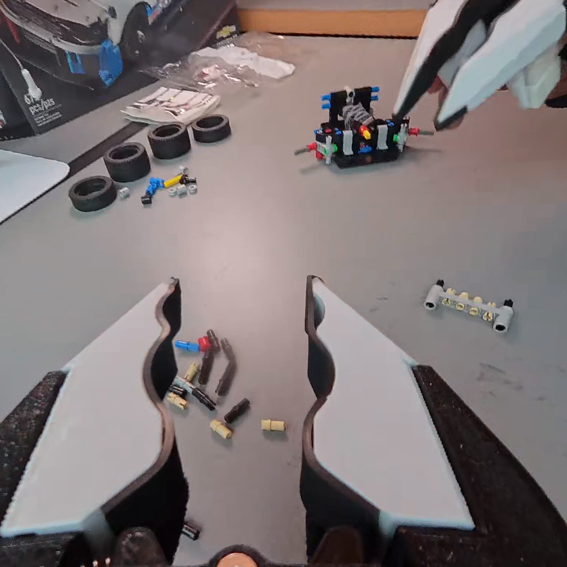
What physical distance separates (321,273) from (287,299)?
0.03 m

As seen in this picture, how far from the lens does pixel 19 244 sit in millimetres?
338

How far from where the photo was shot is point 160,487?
0.07 metres

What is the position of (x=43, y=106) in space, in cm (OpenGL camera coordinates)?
(-30.5, 21.9, -50.2)

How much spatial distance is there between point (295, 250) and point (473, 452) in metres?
0.24

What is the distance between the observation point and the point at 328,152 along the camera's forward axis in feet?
1.26

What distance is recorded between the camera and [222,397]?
0.716 ft

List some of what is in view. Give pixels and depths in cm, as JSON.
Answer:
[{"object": "grey table", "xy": [292, 221], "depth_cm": 33.6}, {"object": "small black brick assembly", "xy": [361, 137], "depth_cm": 38.8}]

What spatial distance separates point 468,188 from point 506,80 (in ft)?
0.47

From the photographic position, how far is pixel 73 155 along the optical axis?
0.46 meters

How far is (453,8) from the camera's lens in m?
0.24

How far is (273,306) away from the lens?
268mm

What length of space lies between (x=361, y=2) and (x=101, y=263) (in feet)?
2.01

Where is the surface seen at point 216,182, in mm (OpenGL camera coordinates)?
(-67, 96, -392)

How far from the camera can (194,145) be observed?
17.74 inches
